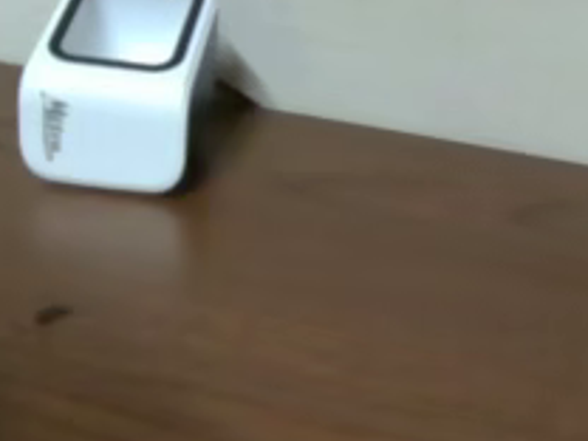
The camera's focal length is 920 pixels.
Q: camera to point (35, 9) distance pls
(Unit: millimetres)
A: Looks like 645 mm.
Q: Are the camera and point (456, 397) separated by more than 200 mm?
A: yes
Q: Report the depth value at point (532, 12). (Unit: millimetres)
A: The camera is 549 mm from point (532, 12).
